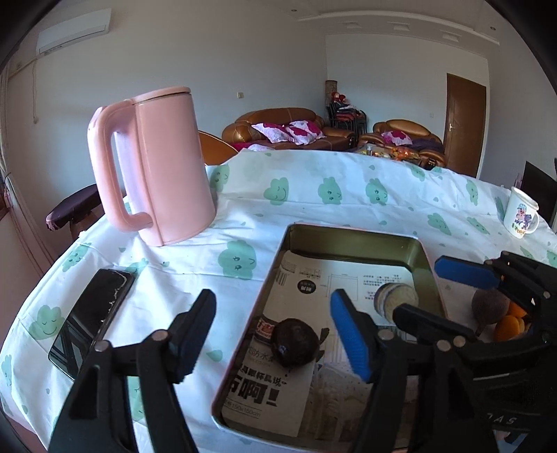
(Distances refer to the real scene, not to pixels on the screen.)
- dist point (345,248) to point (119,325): 265 mm
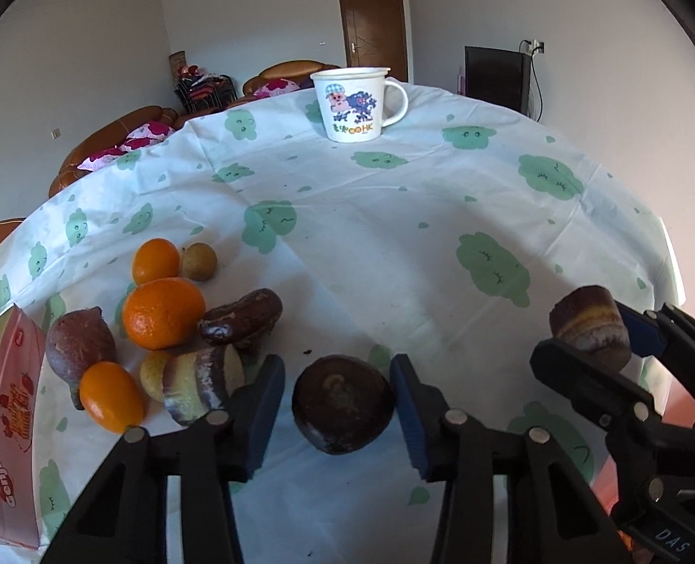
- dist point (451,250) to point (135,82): 4177 mm
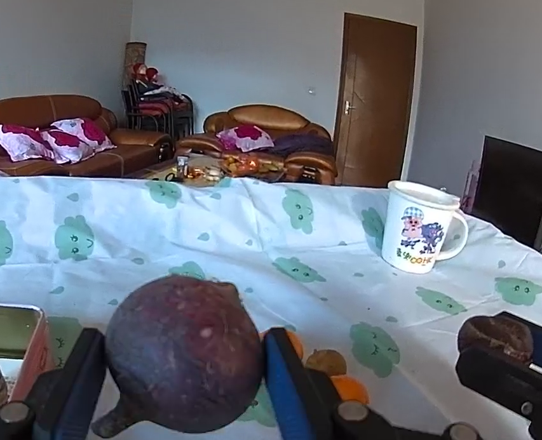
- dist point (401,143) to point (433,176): 767 mm
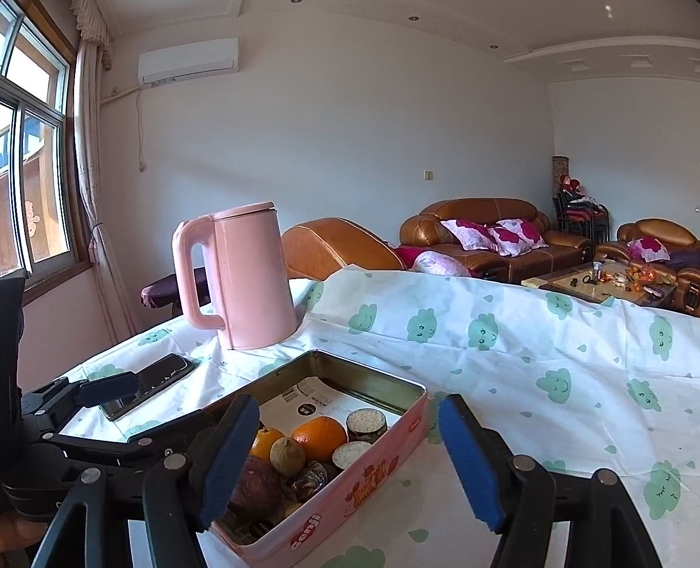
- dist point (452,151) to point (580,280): 1989 mm
